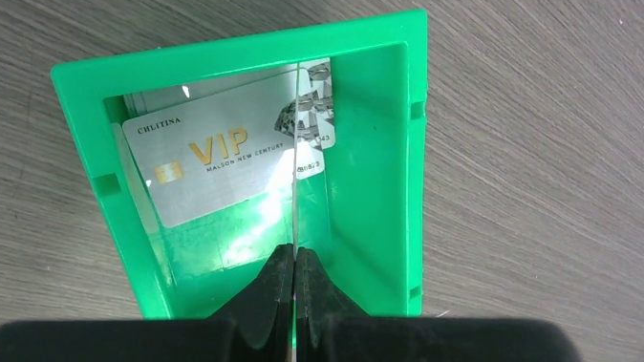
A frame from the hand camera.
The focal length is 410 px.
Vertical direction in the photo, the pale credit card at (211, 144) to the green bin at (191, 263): down.
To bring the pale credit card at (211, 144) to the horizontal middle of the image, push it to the right.
